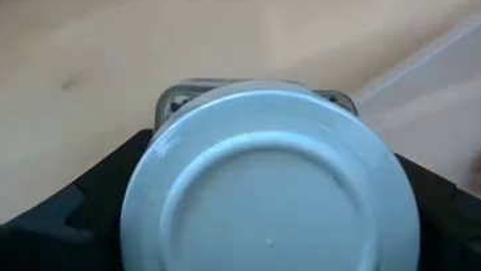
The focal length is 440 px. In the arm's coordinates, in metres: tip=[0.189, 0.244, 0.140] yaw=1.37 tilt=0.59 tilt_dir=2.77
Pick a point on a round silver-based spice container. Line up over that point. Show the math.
Round silver-based spice container: at (268, 200)
Where the gripper would land: (234, 152)
Error right in the image ≈ -0.003 m
Error up in the image ≈ -0.009 m
Image right, in the arm's axes = (cos(yaw), sin(yaw)) = (cos(1.37), sin(1.37)) = (0.199, 0.980)
Image up, in the arm's axes = (-sin(yaw), cos(yaw)) = (-0.980, 0.199)
Move = error right × image right + error up × image up = -0.003 × (0.199, 0.980) + (-0.009) × (-0.980, 0.199) = (0.008, -0.005) m
Goal = tip + move = (0.189, 0.244) + (0.008, -0.005) = (0.197, 0.239) m
Distance to move = √(0.008² + (-0.005)²) = 0.009 m
Lined up before moving (within 0.02 m)? 0.009 < 0.02, so yes
